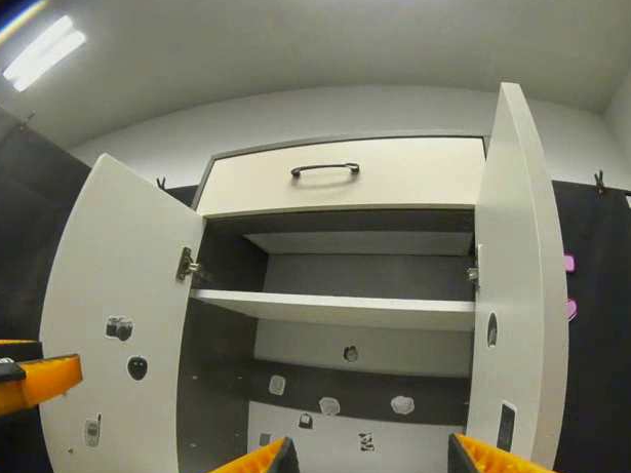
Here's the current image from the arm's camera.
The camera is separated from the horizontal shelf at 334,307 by 0.164 meters.
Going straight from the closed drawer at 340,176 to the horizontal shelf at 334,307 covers 0.091 meters.
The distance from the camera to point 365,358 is 0.236 meters.
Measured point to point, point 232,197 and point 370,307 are 0.126 meters apart.
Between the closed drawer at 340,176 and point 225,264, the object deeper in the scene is point 225,264.
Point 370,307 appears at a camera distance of 0.155 meters.
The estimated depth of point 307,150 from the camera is 0.230 meters.
